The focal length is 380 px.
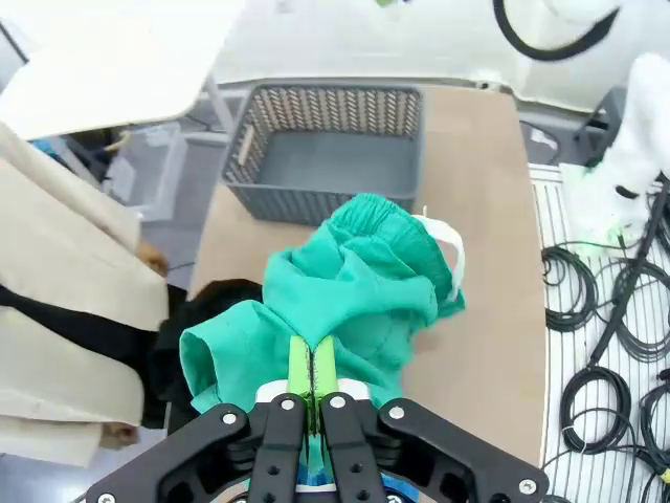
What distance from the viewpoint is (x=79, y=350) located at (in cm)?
51.7

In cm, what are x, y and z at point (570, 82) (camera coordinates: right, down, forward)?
(119.3, -86.4, 151.9)

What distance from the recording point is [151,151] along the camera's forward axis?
192.8 cm

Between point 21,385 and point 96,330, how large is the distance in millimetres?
179

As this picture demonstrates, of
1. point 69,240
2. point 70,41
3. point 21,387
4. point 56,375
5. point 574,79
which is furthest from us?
point 574,79

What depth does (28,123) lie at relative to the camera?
950 millimetres

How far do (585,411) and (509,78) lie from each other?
174.6 centimetres

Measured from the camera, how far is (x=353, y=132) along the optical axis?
70.8cm

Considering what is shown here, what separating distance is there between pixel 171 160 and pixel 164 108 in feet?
3.341

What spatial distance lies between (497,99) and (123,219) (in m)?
0.838

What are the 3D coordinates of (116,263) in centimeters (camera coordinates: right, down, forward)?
(-40.4, 1.9, 62.7)

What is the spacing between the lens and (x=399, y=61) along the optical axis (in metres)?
1.790

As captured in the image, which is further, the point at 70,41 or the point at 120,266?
the point at 70,41

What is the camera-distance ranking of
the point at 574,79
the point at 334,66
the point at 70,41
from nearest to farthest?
the point at 70,41
the point at 574,79
the point at 334,66

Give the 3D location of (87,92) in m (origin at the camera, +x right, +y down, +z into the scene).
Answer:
(-0.773, -0.503, 0.938)

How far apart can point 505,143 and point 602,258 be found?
0.349 metres

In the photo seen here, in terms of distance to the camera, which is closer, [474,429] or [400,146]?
[474,429]

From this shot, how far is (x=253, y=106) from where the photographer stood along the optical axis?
0.638 metres

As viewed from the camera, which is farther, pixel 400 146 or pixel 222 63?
pixel 222 63

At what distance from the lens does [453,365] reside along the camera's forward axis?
533 mm

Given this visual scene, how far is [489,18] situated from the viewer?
1.417 m

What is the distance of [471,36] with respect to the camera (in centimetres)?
154.4

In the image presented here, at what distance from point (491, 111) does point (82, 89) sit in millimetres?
1190
